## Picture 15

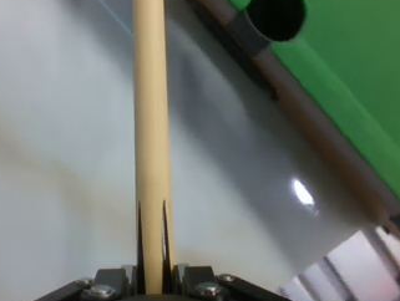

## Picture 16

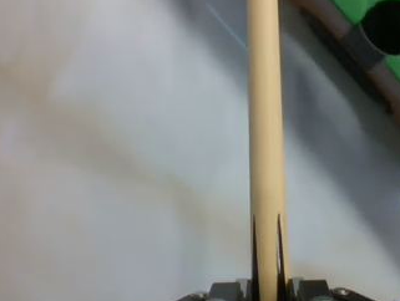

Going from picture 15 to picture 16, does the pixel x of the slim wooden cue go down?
No.
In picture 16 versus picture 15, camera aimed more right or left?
Left.
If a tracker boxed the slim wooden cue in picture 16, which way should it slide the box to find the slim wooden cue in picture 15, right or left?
Left.
